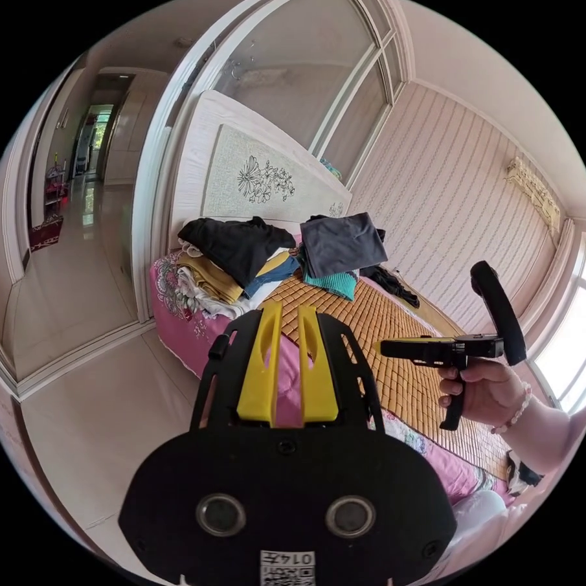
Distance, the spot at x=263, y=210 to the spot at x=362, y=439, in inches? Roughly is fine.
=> 38 inches
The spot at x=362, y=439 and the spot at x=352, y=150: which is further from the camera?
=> the spot at x=352, y=150
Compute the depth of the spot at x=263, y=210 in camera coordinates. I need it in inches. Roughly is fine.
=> 34 inches
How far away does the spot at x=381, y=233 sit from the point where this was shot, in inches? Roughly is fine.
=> 30 inches
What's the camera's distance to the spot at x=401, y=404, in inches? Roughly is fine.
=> 16 inches
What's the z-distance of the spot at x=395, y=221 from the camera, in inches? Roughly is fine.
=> 75 inches
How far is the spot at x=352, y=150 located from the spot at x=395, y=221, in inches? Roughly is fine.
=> 40 inches
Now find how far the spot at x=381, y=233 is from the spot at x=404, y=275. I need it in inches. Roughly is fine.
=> 64 inches
